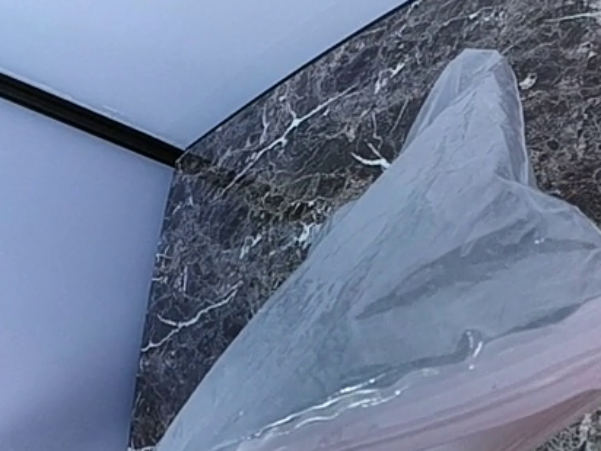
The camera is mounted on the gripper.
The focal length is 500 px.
- farther object (the surface at (501, 9) | the surface at (15, 19)): The surface at (15, 19).
- the surface at (121, 104) vs the surface at (381, 22) depth delta: 27.1 cm.
- measured distance the surface at (121, 104) to the surface at (381, 22): 48.0 cm.
- more distant: the surface at (239, 197) or the surface at (409, 18): The surface at (239, 197).
